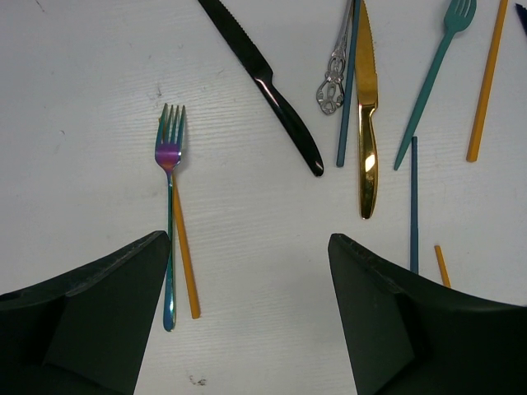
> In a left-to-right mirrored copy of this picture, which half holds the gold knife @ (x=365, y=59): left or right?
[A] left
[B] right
A
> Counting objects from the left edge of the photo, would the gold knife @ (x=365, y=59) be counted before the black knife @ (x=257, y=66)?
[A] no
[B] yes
A
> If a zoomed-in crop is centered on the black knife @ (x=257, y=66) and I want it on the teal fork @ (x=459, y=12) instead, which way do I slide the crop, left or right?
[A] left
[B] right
B
